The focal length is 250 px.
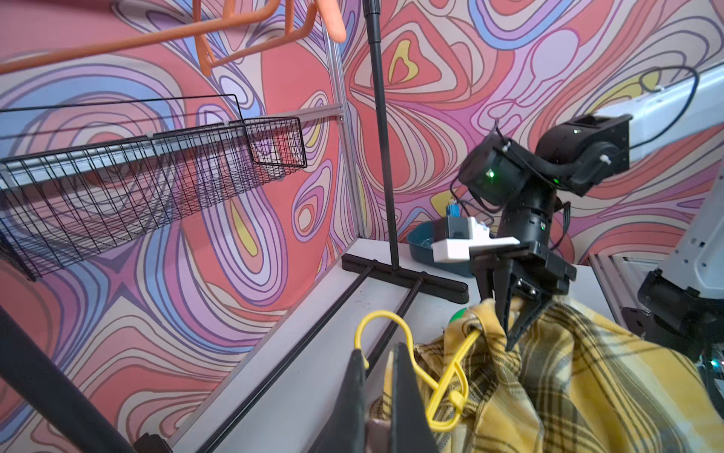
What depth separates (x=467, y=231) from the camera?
0.932 feet

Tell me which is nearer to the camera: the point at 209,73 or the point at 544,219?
the point at 544,219

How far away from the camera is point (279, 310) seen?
69.6 centimetres

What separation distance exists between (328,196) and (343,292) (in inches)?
12.26

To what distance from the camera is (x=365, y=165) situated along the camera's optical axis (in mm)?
930

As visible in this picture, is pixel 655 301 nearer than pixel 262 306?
Yes

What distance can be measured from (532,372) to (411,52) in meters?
0.742

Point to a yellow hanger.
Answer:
[450, 371]

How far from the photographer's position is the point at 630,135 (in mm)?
274

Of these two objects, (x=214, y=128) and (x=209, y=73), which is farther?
(x=214, y=128)

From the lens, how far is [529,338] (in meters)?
0.275

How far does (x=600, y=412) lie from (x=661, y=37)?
674 millimetres

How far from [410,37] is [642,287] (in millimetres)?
723

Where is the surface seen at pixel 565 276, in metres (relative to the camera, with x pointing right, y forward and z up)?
(0.212, 0.266, -0.052)

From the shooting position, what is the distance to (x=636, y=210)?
61.8cm

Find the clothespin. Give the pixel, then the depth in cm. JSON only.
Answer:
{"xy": [377, 431], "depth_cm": 7.6}

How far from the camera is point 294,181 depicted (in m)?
0.727

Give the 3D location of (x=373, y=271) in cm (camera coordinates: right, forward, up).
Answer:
(3.0, 75.2, -13.4)

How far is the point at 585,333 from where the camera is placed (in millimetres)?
256
